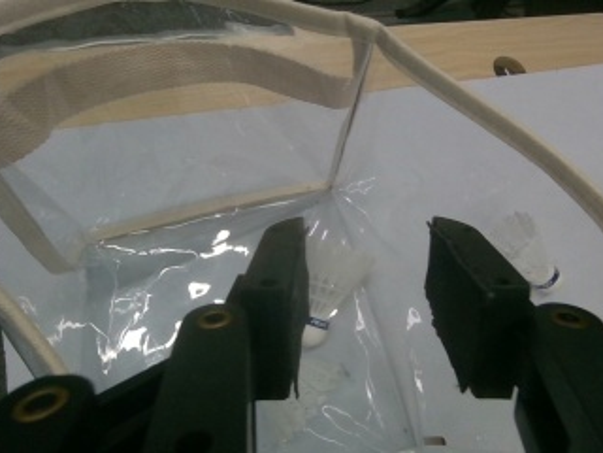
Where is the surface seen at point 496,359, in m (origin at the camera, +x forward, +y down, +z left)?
(0.074, 0.025, -0.036)

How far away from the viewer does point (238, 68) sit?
8.43 inches

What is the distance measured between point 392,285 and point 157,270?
19.0cm

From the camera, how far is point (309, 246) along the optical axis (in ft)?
1.126

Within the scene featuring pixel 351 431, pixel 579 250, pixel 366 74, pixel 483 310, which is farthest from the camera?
pixel 579 250

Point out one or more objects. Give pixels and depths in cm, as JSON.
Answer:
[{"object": "shuttlecock", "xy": [332, 282], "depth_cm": 33.6}, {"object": "bag", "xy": [162, 199], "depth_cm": 33.7}]

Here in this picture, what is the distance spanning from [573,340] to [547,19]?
2.129 ft

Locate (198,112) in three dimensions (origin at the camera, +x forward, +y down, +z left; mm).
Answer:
(372, -102, 91)

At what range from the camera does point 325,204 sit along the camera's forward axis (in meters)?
0.359

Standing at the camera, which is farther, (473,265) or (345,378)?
(345,378)

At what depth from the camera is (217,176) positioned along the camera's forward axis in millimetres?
351

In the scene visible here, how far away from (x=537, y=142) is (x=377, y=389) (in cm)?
22.6

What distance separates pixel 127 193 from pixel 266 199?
0.110 metres

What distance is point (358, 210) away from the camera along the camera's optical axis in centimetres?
36.6

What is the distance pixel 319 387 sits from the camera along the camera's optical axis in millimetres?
307

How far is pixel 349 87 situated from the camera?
20.5 centimetres

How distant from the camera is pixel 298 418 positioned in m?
0.298

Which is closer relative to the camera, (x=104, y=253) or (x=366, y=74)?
(x=366, y=74)
